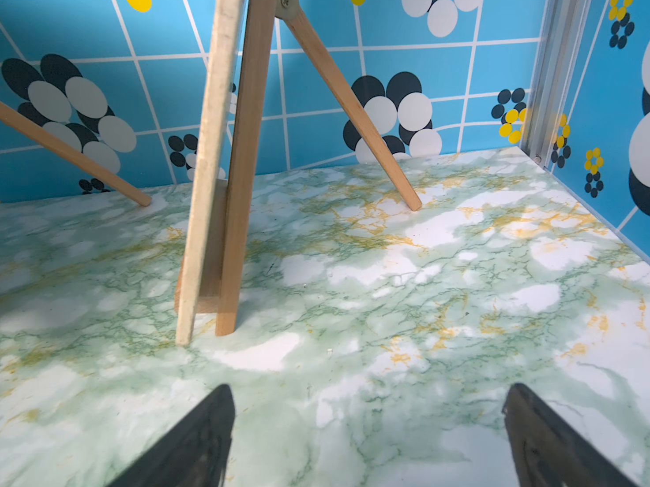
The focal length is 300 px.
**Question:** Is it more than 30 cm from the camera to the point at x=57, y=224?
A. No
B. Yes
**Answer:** B. Yes

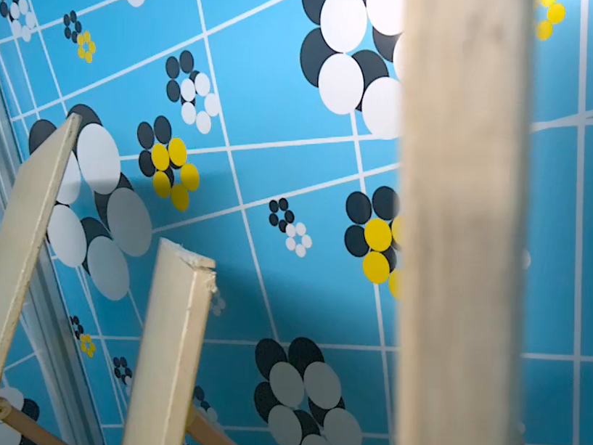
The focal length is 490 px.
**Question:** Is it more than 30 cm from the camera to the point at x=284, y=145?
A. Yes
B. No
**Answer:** A. Yes

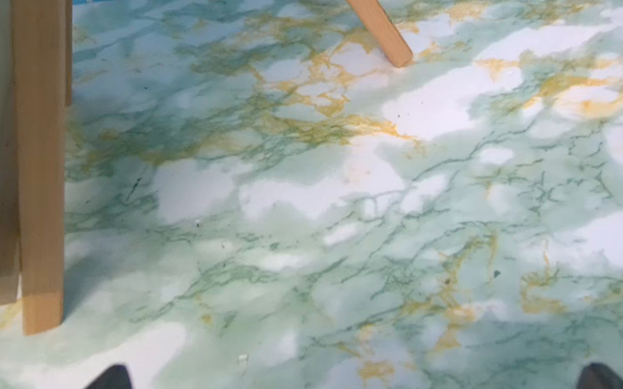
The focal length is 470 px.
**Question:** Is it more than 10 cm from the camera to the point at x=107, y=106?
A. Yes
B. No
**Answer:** A. Yes

